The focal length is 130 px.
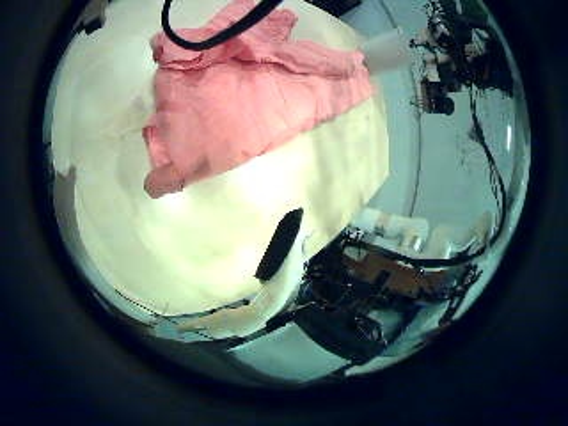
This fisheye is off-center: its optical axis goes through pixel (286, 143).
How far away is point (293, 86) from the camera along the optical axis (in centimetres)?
23.7

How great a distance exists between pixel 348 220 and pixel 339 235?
0.333 feet

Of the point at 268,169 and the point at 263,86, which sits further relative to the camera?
the point at 268,169

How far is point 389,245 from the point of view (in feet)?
3.321

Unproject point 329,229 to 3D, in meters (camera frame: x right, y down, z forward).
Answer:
(0.128, 0.256, 0.346)

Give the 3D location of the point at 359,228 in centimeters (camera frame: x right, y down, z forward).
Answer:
(29.7, 34.2, 44.3)

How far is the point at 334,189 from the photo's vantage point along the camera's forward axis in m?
0.348

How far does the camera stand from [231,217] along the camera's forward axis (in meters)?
0.199

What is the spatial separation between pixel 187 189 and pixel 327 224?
14.07 inches

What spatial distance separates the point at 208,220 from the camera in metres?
0.178

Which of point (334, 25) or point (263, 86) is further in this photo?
point (334, 25)

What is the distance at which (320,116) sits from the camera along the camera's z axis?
0.278 m

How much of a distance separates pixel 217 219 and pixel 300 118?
222 millimetres

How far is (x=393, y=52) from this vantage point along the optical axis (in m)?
0.353

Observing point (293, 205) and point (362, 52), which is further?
point (362, 52)

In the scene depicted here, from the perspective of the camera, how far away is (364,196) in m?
0.464

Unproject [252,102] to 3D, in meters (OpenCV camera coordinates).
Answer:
(-0.047, -0.059, 0.182)

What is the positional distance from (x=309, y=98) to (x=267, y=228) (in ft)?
0.881

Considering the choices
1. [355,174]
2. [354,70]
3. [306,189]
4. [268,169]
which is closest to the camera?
[268,169]

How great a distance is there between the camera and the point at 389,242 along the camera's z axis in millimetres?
1024

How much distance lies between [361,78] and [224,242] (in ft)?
2.015

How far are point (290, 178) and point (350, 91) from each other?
0.325 m

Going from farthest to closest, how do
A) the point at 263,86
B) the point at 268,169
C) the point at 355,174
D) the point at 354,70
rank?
the point at 355,174, the point at 354,70, the point at 268,169, the point at 263,86
